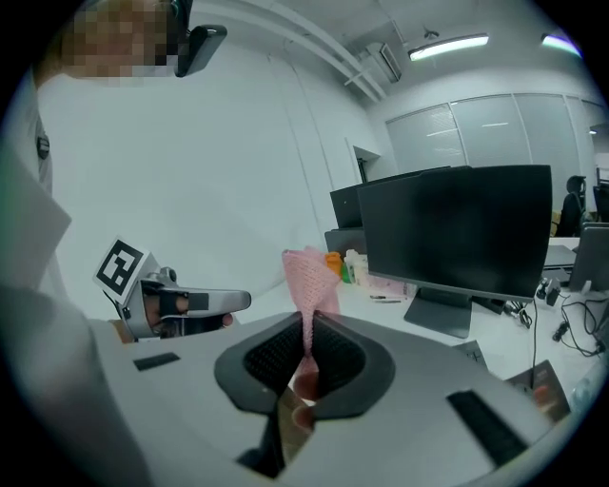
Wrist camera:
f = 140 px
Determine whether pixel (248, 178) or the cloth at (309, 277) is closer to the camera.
the cloth at (309, 277)
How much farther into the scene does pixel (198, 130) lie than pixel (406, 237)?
17.9 centimetres
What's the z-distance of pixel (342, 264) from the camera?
72.4 centimetres
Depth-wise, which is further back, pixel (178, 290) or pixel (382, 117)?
pixel (382, 117)
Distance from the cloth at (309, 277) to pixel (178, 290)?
14.6 centimetres
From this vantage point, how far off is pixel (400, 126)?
186.6 centimetres
